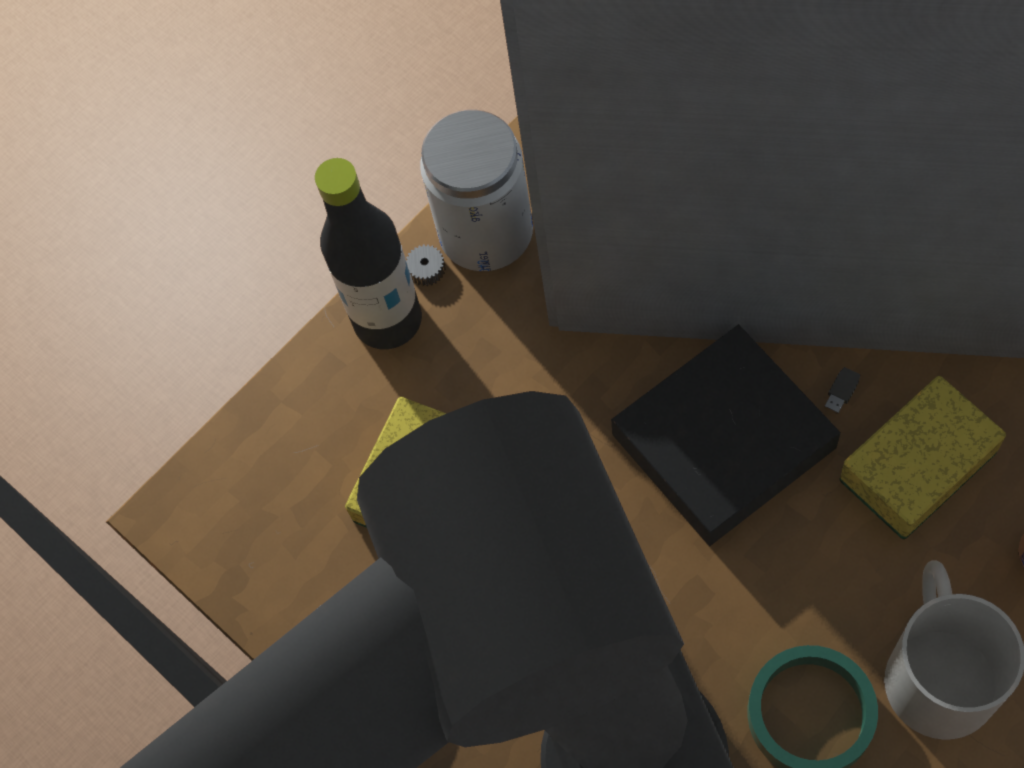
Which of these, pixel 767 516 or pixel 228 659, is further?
pixel 228 659

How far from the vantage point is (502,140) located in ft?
4.066

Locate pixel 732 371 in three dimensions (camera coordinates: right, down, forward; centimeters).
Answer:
(17.5, -1.0, 125.0)

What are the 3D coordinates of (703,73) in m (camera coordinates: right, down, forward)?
(0.117, -0.189, 0.960)

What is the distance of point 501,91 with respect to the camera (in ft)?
7.011

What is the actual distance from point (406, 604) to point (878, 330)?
2.351 feet

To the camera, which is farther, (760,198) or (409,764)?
(760,198)

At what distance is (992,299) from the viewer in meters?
1.185

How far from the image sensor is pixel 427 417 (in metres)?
1.258

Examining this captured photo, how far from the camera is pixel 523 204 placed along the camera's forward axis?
1.289 metres

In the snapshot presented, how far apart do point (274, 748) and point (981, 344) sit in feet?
2.620

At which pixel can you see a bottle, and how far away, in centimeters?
[366,260], 119.1 centimeters

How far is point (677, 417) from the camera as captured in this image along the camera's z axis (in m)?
1.239

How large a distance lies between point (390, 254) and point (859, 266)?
0.352 m

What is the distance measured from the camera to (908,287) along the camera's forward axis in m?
1.182

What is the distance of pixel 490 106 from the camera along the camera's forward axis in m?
2.129

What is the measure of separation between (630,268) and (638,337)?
11.8cm

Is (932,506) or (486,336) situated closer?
(932,506)
